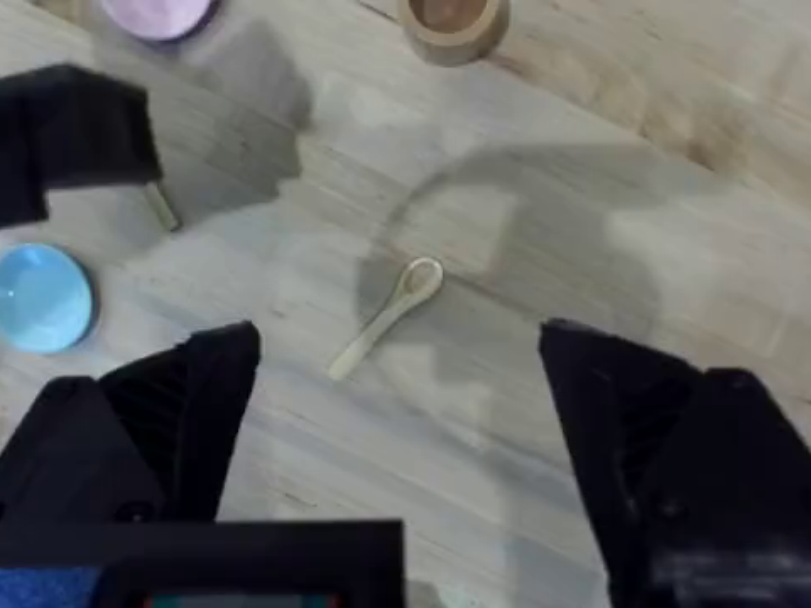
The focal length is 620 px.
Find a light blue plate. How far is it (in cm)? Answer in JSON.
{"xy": [39, 286], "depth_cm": 44.2}
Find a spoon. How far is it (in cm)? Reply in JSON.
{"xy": [418, 286], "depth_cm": 42.2}
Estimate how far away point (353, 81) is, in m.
0.401
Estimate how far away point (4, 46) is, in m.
0.417
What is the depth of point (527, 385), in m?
0.428
